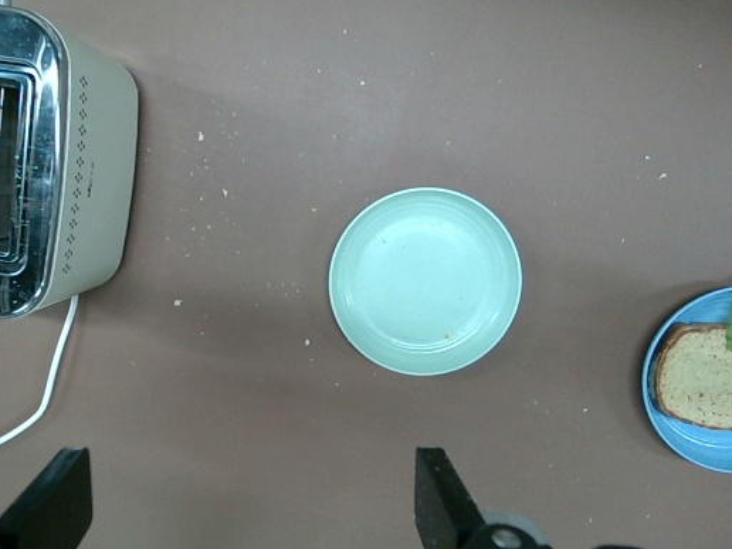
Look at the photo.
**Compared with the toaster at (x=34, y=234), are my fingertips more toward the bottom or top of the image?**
The fingertips are closer to the bottom edge than the toaster at (x=34, y=234).

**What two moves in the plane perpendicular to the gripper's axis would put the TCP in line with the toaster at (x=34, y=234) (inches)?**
Shift 7.5in to the left and 2.0in up.

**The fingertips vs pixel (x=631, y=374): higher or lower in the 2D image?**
In the 2D image, the fingertips appear lower than pixel (x=631, y=374).

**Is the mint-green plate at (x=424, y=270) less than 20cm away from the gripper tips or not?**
No.

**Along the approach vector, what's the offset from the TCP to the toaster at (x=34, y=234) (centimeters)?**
Around 27.3cm forward.

